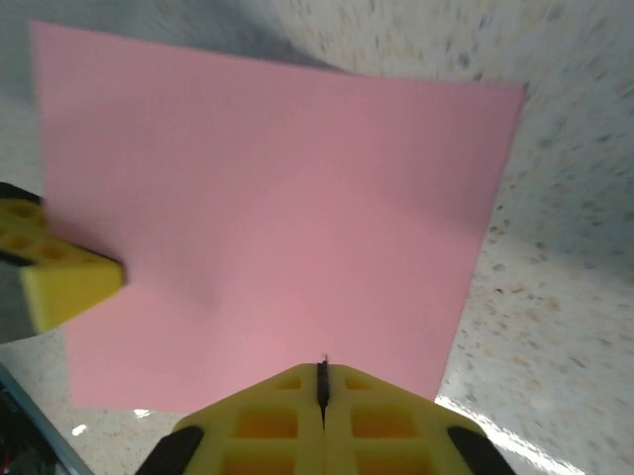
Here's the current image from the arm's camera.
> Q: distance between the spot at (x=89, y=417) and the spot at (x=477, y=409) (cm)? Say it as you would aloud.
thirty-one centimetres
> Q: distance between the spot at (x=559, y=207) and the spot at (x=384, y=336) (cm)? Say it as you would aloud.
eight centimetres
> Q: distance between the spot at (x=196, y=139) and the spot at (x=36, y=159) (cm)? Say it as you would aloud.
twenty-five centimetres
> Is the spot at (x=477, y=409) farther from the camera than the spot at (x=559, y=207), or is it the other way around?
the spot at (x=477, y=409)
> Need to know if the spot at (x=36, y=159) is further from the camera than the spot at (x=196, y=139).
yes
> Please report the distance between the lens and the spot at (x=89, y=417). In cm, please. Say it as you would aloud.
thirty-two centimetres
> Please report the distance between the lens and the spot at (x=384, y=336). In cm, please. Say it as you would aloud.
sixteen centimetres
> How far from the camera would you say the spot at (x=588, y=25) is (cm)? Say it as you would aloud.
eleven centimetres
